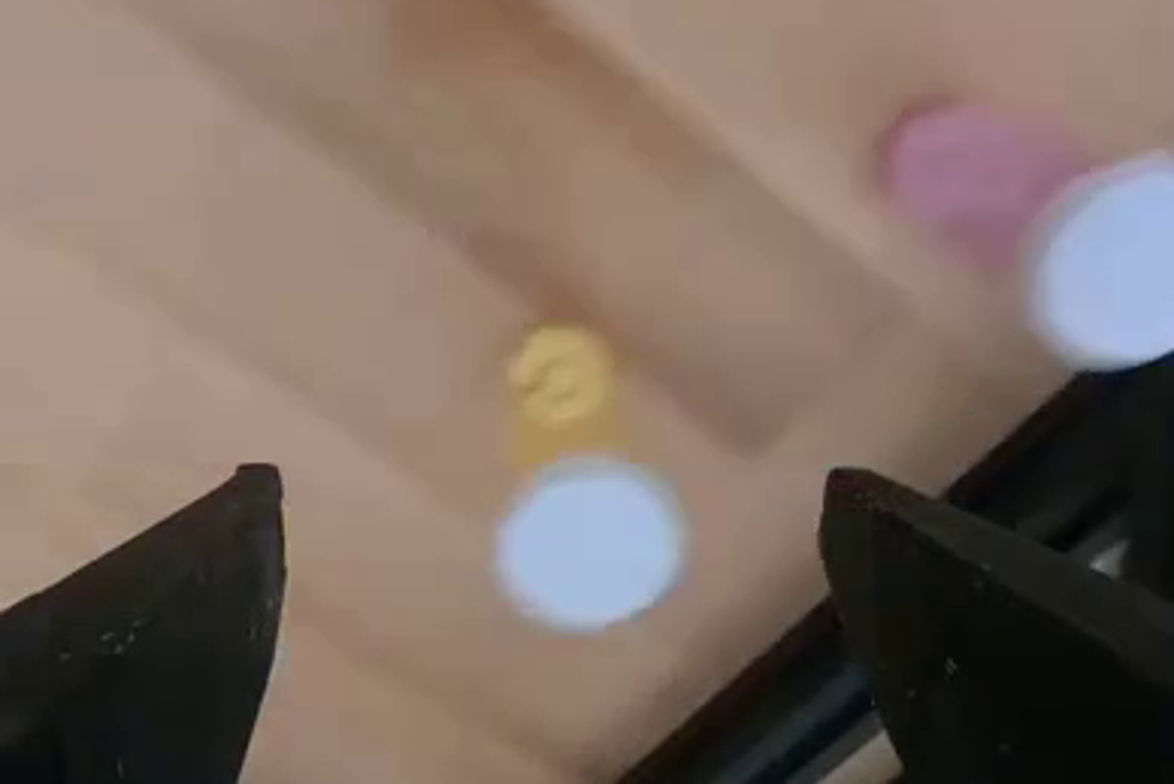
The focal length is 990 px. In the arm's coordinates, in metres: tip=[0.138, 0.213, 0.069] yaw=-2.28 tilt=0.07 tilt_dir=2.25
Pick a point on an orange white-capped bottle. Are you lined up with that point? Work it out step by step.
Orange white-capped bottle: pixel (582, 513)
Spot straight below the gripper: (541, 240)
Error right in the picture ≈ 0.004 m
Error up in the picture ≈ -0.017 m
Picture right, in the arm's axes = (cos(yaw), sin(yaw)) = (cos(-2.28), sin(-2.28)) = (-0.651, -0.759)
Picture up, in the arm's axes = (-sin(yaw), cos(yaw)) = (0.759, -0.651)
Move = error right × picture right + error up × picture up = 0.004 × (-0.651, -0.759) + (-0.017) × (0.759, -0.651) = (-0.016, 0.008) m
New position = tip + move = (0.138, 0.213) + (-0.016, 0.008) = (0.122, 0.221) m
Length of the move = √((-0.016)² + 0.008²) = 0.018 m
Lined up (within 0.02 m)? 0.018 < 0.02, so yes
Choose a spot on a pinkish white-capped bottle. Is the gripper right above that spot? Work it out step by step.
Pinkish white-capped bottle: pixel (1118, 240)
Spot straight below the gripper: (541, 240)
Error right in the picture ≈ 0.068 m
Error up in the picture ≈ 0.022 m
Picture right, in the arm's axes = (cos(yaw), sin(yaw)) = (cos(-2.28), sin(-2.28)) = (-0.651, -0.759)
Picture up, in the arm's axes = (-sin(yaw), cos(yaw)) = (0.759, -0.651)
Move = error right × picture right + error up × picture up = 0.068 × (-0.651, -0.759) + 0.022 × (0.759, -0.651) = (-0.028, -0.066) m
New position = tip + move = (0.138, 0.213) + (-0.028, -0.066) = (0.110, 0.147) m
Length of the move = √((-0.028)² + (-0.066)²) = 0.072 m
Lined up (within 0.02 m)? 0.072 ≥ 0.02, so no
